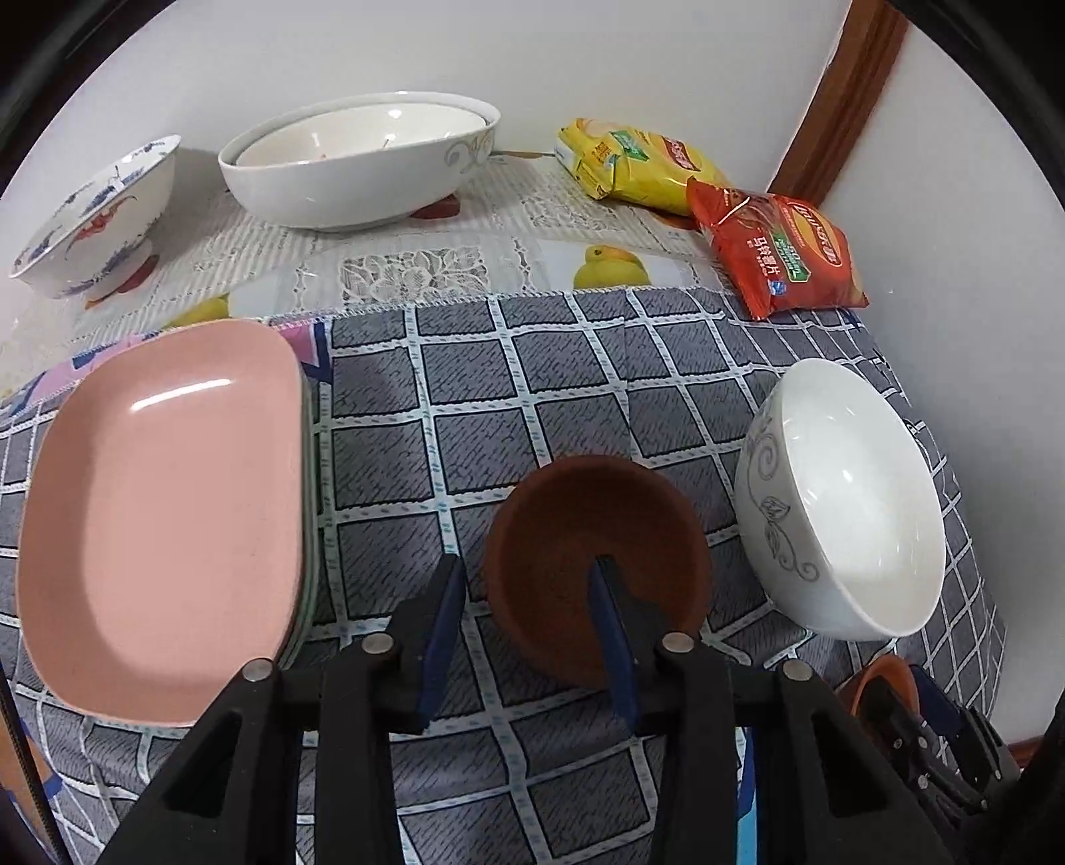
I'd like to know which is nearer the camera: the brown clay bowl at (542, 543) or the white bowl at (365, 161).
The brown clay bowl
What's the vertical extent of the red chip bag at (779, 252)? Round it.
About 7 cm
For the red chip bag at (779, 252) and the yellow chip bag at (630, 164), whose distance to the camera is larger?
The yellow chip bag
